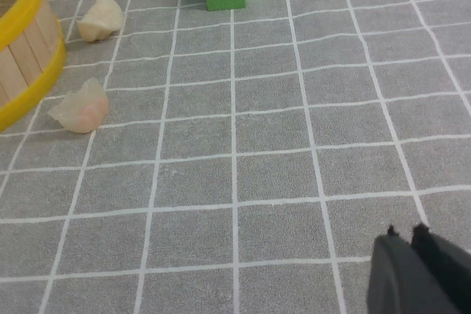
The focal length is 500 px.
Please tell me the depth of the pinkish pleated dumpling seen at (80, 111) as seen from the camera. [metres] 0.347
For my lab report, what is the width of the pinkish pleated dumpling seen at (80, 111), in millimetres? 37
